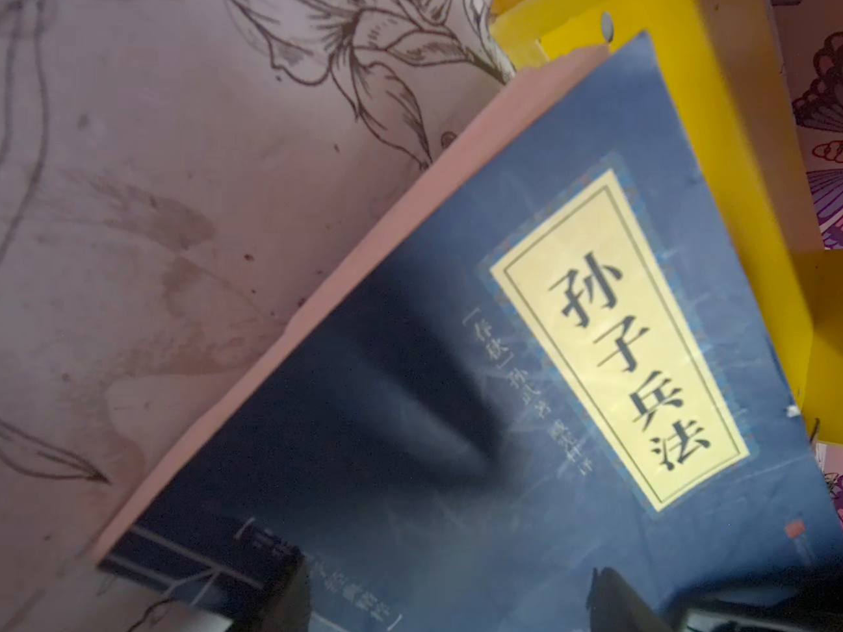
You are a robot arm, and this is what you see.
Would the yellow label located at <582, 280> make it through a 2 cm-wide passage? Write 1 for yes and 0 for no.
0

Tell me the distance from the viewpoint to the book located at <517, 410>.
Approx. 10.3 cm

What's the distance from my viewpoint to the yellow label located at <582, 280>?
Approx. 9.3 cm

